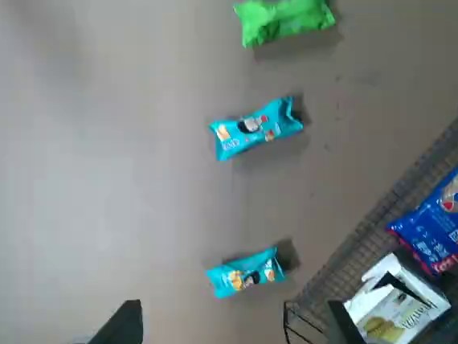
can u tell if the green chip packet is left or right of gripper right
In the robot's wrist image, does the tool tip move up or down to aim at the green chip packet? up
